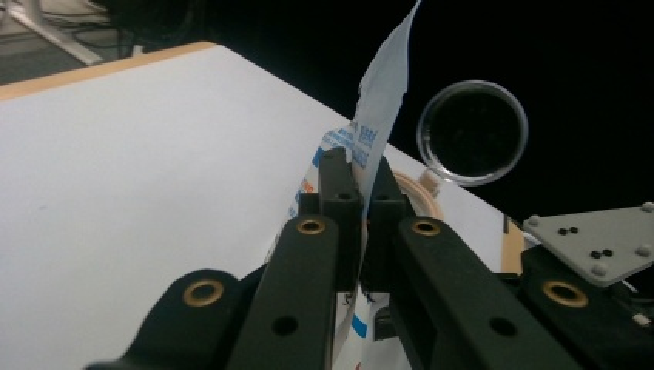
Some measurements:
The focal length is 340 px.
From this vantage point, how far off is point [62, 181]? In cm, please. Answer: about 27.4 cm
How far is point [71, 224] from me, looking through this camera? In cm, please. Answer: about 25.2 cm
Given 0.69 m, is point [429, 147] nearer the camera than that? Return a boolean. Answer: true
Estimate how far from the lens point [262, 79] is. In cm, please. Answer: about 50.7 cm
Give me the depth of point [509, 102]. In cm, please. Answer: about 23.8 cm
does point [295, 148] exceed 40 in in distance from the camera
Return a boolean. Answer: false
